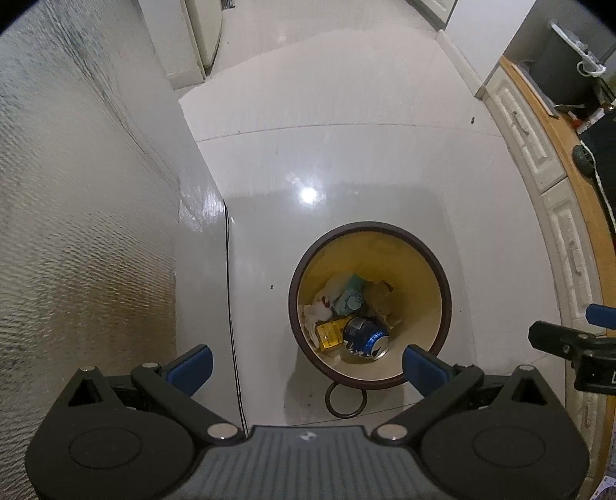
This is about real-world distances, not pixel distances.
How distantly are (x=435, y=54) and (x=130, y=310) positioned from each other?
1.443 m

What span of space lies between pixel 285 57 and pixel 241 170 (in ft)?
1.812

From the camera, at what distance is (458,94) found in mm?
835

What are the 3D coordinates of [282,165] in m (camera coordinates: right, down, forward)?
(-0.066, -0.307, 0.726)

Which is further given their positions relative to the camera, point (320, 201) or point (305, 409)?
point (320, 201)

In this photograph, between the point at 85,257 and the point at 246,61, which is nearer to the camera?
the point at 85,257

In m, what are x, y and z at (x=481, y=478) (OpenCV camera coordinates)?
(0.034, 0.038, 0.038)

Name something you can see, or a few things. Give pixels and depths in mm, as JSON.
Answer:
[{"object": "round bin", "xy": [443, 277], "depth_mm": 411}, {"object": "blue can", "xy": [365, 337], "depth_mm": 543}, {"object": "floor", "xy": [347, 154], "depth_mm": 742}, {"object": "foil-clad wall", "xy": [77, 192], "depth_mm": 130}, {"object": "yellow packet", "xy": [329, 335], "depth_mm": 604}]

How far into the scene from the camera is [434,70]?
2.821 feet

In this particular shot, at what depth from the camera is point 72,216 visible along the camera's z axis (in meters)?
0.127

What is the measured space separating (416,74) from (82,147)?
1162mm

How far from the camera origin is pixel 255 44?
85.1 centimetres

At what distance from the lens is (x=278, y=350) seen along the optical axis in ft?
2.063

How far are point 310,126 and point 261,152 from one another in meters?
0.169

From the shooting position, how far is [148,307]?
8.88 inches

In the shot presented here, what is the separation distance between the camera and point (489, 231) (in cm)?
71.4

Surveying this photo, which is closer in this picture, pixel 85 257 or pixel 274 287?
pixel 85 257

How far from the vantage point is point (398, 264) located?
494 mm
